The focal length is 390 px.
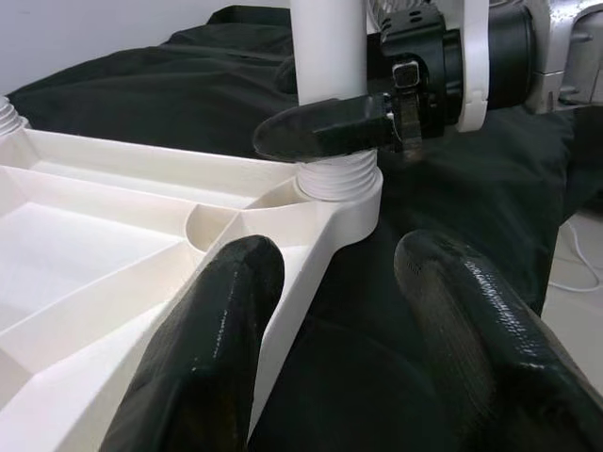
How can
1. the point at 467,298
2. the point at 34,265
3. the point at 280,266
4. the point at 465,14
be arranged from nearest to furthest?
the point at 467,298 → the point at 280,266 → the point at 465,14 → the point at 34,265

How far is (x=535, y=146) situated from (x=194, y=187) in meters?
0.266

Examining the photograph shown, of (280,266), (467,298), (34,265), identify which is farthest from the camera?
(34,265)

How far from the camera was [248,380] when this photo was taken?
65 millimetres

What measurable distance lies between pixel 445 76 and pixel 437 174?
0.122 m

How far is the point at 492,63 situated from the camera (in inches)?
6.52

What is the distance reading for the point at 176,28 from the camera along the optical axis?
64.6 centimetres

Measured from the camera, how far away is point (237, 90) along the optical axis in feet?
1.356

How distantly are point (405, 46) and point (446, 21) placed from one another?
0.076ft

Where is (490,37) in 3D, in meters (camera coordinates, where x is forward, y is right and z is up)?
(0.164, 0.082, 0.083)

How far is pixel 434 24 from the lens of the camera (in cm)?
16.6

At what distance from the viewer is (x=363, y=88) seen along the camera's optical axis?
0.595 feet

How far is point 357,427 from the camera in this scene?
0.509ft

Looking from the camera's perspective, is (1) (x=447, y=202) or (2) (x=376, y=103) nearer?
(2) (x=376, y=103)

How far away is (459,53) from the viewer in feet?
0.545

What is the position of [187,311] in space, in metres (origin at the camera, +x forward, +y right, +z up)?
(0.066, -0.020, -0.015)

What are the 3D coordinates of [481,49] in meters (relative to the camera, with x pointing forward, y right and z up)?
(0.163, 0.078, 0.077)

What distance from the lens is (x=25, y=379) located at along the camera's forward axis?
0.176 metres

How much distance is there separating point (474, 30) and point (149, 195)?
19.4cm

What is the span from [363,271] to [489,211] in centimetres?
10.5

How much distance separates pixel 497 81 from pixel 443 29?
3.4cm

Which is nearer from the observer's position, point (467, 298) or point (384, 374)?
point (467, 298)

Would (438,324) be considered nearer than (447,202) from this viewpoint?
Yes
